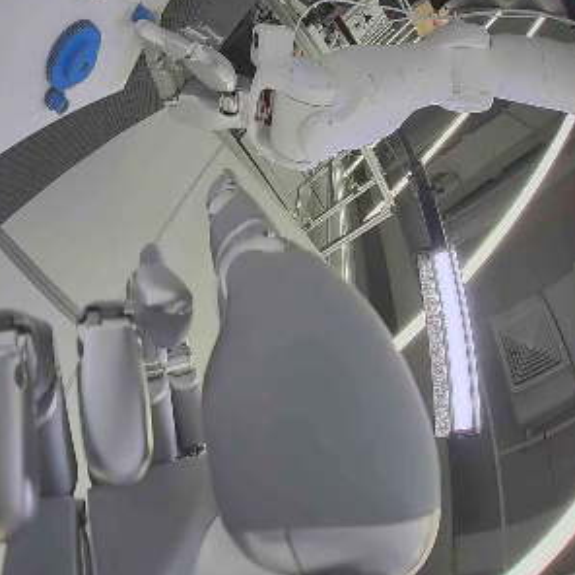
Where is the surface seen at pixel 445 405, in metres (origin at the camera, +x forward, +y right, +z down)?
(0.555, 0.381, 0.210)

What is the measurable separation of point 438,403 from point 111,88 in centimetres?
79.5

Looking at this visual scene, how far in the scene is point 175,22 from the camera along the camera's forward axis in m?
0.301

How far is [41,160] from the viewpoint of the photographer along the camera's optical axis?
0.739ft

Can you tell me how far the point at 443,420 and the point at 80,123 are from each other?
0.826 metres

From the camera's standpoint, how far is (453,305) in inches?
24.07

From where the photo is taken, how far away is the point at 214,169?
1.325 m

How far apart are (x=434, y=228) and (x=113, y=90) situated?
0.768 m

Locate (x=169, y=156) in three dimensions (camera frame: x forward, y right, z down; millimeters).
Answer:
(1094, -527, -502)

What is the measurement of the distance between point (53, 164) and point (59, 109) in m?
0.148

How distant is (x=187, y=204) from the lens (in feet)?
4.193

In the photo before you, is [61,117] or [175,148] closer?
[61,117]

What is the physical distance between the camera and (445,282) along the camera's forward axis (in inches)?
25.04

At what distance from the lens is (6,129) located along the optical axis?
0.128 metres

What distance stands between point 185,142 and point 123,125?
2.675ft

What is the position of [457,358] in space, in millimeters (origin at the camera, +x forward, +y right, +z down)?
(574, 414, 128)

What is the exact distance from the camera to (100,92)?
0.251m

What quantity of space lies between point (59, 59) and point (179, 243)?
3.919ft

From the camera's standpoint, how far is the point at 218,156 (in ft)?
4.444
